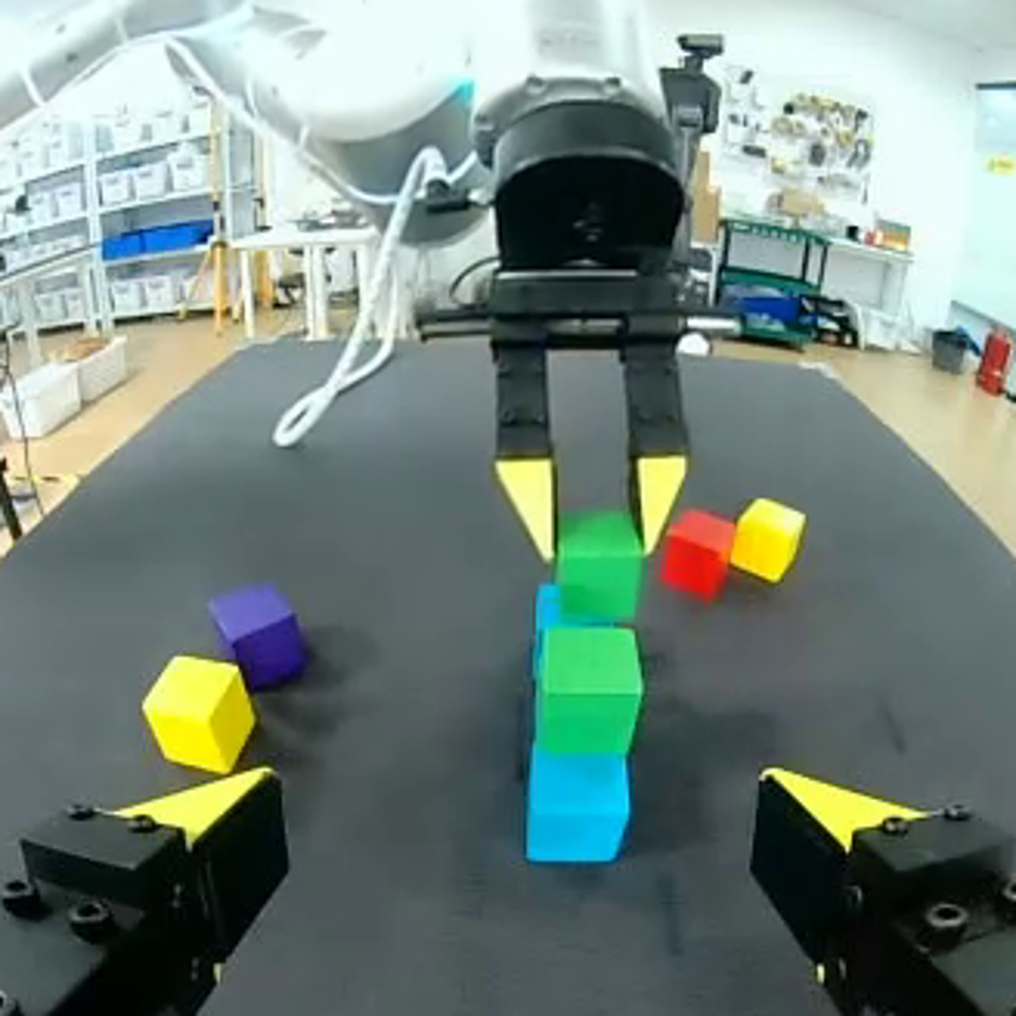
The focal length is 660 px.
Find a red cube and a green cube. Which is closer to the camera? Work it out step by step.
Red cube: pixel (698, 540), depth ≈ 32.2 cm
Green cube: pixel (590, 673), depth ≈ 19.2 cm
Comparison: 19.2 < 32.2
Answer: green cube
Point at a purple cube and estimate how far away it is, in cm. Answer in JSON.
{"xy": [252, 617], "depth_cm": 24.7}
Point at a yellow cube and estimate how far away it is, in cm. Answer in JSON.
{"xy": [196, 704], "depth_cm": 20.3}
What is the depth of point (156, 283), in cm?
371.1
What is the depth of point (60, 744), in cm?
21.1
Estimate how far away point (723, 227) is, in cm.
356.5
